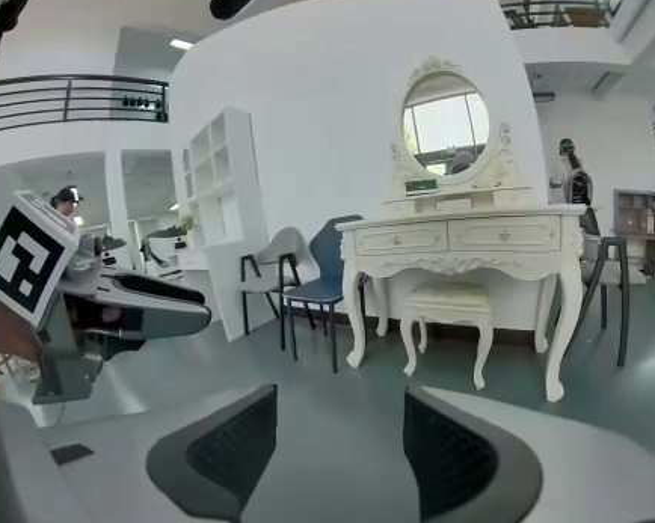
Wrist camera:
| the ornate cream dressing table located at x=465, y=244 distance to camera | 547 millimetres |
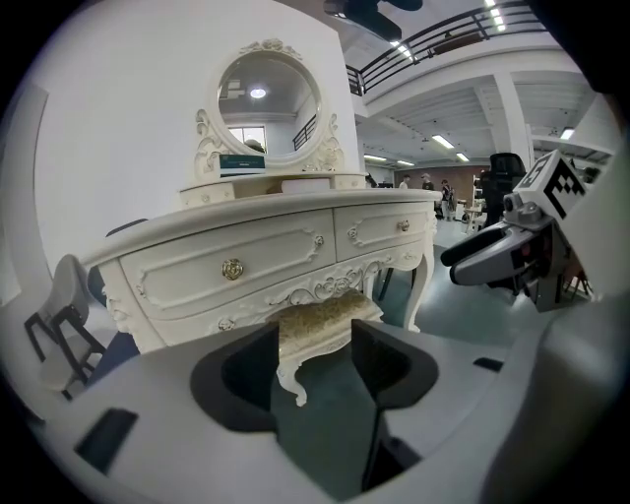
| the gold knob located at x=231, y=270 distance to camera | 157 millimetres |
